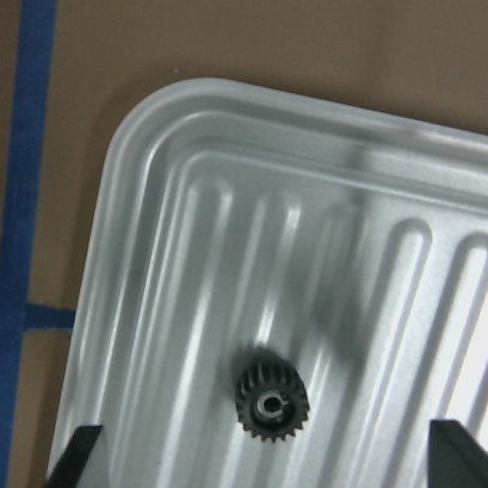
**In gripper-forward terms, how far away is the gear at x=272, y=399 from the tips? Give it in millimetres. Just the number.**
7

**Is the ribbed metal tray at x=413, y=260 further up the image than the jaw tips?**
yes

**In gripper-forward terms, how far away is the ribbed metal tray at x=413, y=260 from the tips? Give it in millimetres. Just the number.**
10

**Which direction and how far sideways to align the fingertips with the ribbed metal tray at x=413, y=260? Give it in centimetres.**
right by 4.4

